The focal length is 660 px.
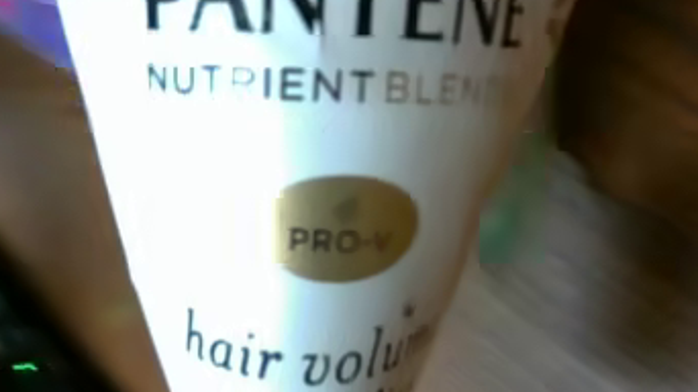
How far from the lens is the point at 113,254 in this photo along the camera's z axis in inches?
13.06

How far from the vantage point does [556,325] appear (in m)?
0.161

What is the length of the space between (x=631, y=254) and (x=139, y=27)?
120 mm

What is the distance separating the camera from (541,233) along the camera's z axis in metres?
0.156

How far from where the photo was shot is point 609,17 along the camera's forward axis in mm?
130

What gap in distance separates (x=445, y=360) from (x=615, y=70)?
0.094 m

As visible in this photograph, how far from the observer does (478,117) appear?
5.6 cm

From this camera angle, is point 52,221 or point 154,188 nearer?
point 154,188

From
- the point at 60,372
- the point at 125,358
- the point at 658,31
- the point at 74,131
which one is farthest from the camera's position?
the point at 60,372

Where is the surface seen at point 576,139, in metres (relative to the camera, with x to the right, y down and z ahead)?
(0.046, -0.011, 0.143)

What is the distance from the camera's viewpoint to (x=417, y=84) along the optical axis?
5.2 centimetres

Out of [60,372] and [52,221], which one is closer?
[52,221]

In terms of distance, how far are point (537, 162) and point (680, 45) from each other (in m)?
0.037

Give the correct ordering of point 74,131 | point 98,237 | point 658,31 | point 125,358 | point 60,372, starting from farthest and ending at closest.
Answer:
point 60,372
point 125,358
point 98,237
point 74,131
point 658,31

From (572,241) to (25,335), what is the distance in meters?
0.383

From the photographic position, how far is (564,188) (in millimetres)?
148

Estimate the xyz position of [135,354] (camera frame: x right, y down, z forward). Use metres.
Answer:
(-0.120, 0.089, 0.358)

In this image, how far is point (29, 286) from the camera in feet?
1.501

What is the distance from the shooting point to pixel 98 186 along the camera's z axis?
31.6 cm

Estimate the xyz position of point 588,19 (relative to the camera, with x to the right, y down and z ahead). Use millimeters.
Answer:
(45, -33, 133)

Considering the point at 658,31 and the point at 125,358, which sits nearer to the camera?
the point at 658,31

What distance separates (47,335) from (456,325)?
0.343 metres

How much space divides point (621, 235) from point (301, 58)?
0.112m
